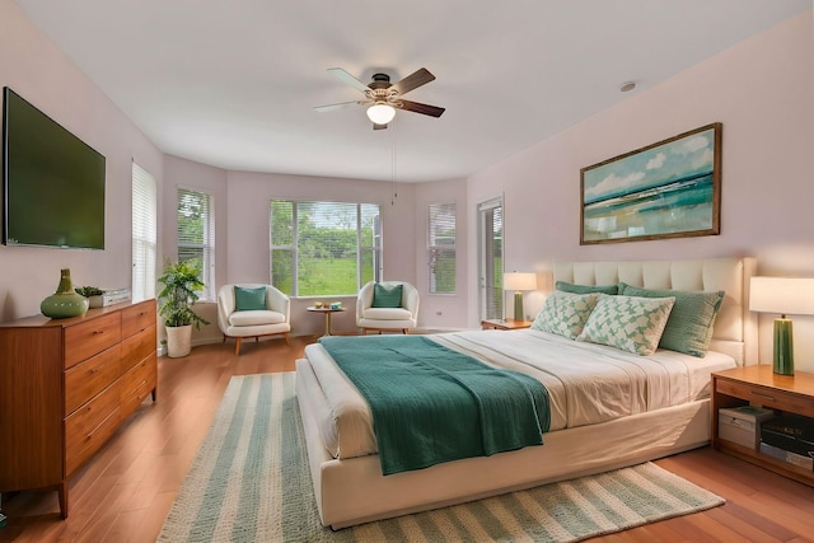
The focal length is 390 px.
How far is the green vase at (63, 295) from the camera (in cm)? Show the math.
Edges: (64, 268), (64, 318)
Real size ~ 27.1 cm
Apparent size = 318 - 268 = 50 px
Distance from the camera = focal length * real size / apparent size = 390 * 27.1 / 50 = 211.4 cm
